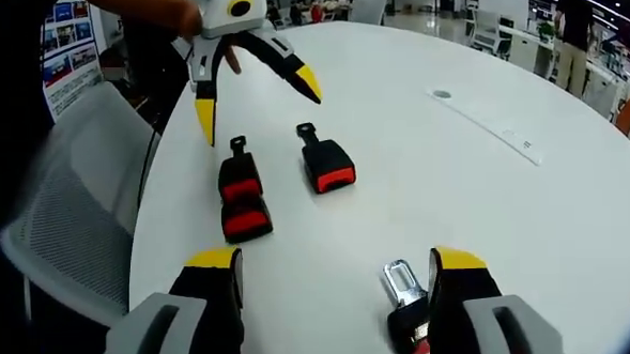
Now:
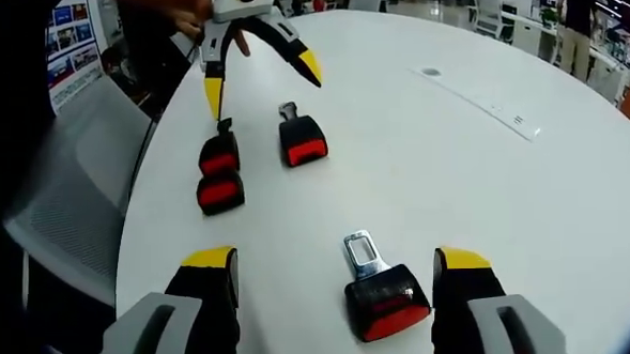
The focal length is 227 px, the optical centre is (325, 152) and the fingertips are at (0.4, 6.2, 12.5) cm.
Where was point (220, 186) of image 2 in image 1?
[247, 215]
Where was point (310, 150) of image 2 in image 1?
[340, 177]
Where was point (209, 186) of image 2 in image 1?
[234, 215]
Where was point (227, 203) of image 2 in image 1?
[254, 232]
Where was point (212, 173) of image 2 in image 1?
[234, 200]
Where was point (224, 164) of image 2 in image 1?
[246, 189]
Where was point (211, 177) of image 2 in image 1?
[233, 203]
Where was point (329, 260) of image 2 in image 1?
[368, 289]
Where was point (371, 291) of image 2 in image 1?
[417, 317]
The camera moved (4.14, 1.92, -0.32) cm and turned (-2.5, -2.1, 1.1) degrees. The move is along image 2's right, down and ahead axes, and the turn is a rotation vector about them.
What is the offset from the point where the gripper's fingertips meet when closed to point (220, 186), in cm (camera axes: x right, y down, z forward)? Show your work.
In image 1: (247, 215)
Lens distortion: too large to triangulate
Estimated depth ≈ 21.4 cm
Right of the camera ≈ -10.8 cm
Down from the camera ≈ 3.5 cm
From the fingertips = (right, down, depth) − fingertips = (-10.8, 3.5, 21.4) − (0.4, 6.2, 12.5) = (-11.2, -2.7, 8.9) cm
Between the fingers? no
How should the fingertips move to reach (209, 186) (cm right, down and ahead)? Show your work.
In image 1: (234, 215)
Lens distortion: too large to triangulate
Estimated depth ≈ 21.3 cm
Right of the camera ≈ -12.2 cm
Down from the camera ≈ 3.6 cm
From the fingertips = (right, down, depth) − fingertips = (-12.2, 3.6, 21.3) − (0.4, 6.2, 12.5) = (-12.6, -2.6, 8.8) cm
Between the fingers? no
